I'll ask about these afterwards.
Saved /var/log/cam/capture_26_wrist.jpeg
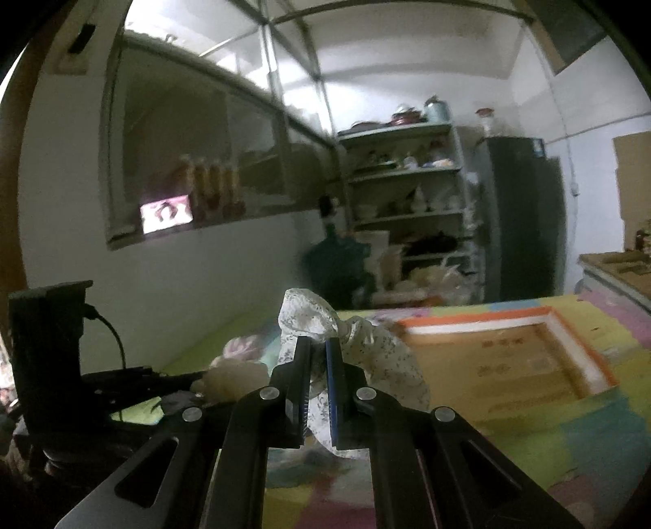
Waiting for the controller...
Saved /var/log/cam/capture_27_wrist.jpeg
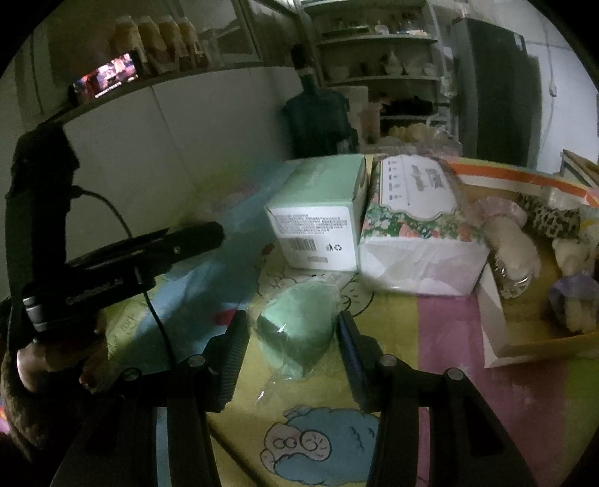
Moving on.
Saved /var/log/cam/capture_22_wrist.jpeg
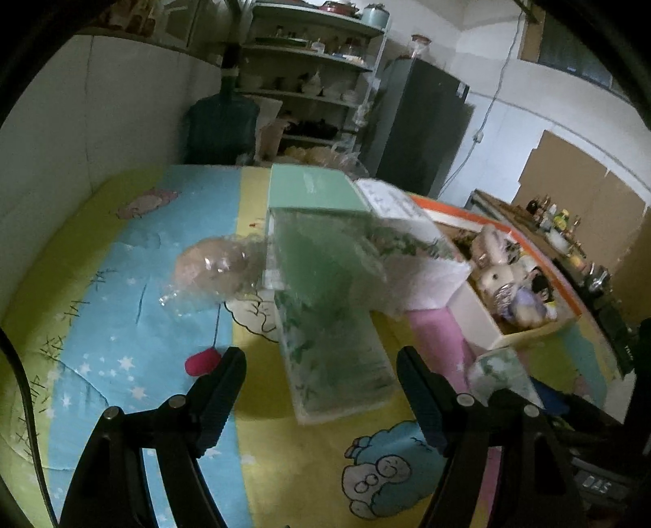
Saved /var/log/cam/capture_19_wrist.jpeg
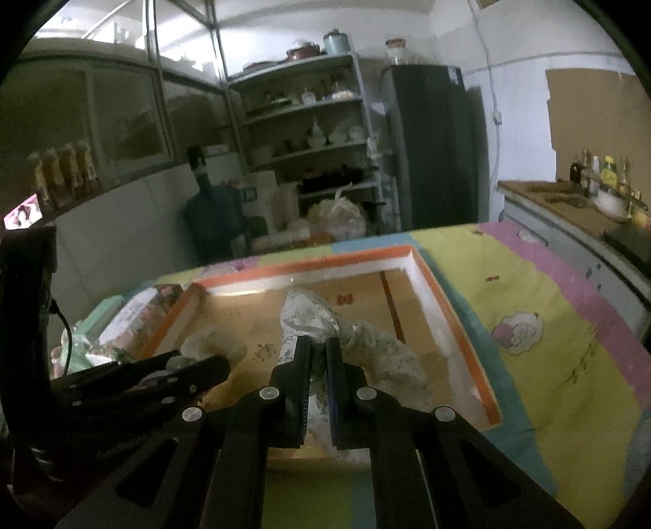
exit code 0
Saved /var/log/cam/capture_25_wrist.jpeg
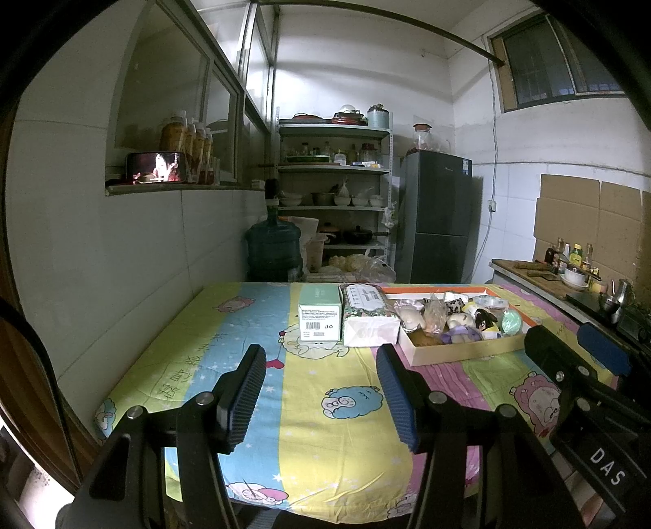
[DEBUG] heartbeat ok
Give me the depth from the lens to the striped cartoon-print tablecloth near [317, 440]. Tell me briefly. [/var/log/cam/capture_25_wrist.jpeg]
Roughly 22 centimetres from the viewpoint.
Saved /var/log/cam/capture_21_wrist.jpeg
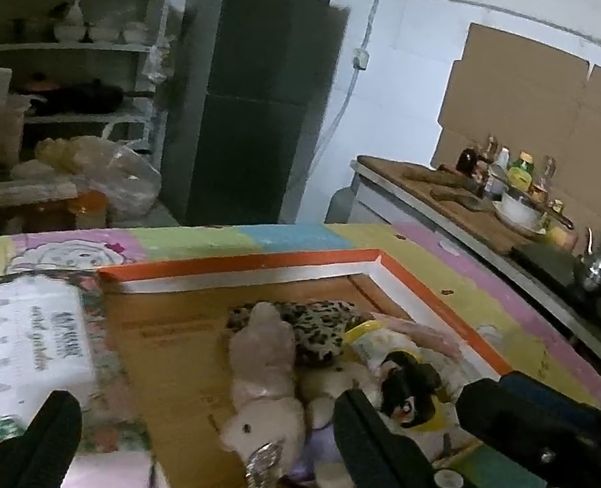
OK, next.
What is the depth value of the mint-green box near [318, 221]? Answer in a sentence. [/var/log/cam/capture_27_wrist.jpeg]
It's 16 centimetres away.
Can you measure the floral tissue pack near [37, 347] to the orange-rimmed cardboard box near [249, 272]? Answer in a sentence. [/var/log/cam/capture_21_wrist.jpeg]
It's about 21 centimetres.
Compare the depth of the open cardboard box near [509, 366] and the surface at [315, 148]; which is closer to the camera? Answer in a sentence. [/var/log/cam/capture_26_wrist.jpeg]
The open cardboard box near [509, 366] is in front.
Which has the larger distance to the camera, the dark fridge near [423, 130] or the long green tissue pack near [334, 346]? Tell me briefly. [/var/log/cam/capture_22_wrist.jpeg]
Farther: the dark fridge
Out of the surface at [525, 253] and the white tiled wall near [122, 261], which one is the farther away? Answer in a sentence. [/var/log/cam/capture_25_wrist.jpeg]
The surface at [525, 253] is deeper.
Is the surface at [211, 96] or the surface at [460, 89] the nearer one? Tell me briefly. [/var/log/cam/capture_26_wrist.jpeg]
Going with the surface at [211, 96].
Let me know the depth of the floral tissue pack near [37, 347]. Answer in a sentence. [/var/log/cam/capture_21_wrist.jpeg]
It's roughly 17 centimetres from the lens.
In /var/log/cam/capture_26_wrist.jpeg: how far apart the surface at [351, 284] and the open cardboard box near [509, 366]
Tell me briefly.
Somewhere around 88 centimetres.
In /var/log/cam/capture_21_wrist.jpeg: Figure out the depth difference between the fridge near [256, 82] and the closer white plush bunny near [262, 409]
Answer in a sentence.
The fridge near [256, 82] is farther by 169 centimetres.
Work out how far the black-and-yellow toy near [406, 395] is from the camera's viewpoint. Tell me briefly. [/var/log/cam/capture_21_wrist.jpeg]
24 centimetres.
